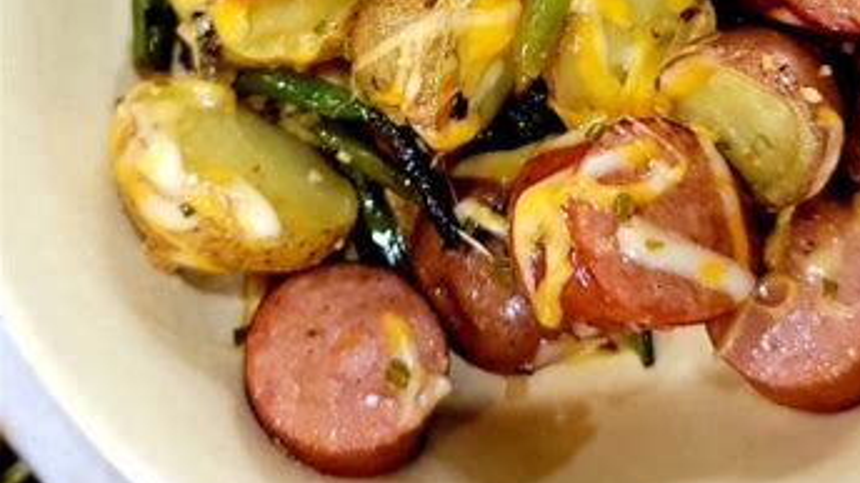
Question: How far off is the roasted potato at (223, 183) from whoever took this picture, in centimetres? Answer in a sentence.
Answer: The distance between the lens and the roasted potato at (223, 183) is 35.4 cm.

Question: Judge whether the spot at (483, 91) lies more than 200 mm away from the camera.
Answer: Yes

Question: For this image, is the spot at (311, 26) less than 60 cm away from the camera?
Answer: Yes

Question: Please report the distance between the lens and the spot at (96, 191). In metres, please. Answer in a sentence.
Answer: Relative to the camera, the spot at (96, 191) sits at a depth of 0.360 m.

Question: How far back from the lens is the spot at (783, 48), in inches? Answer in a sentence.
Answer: The spot at (783, 48) lies at roughly 13.7 in from the camera.

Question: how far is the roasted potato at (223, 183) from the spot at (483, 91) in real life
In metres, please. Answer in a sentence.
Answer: From the spot at (483, 91) to the roasted potato at (223, 183) it is 0.040 m.

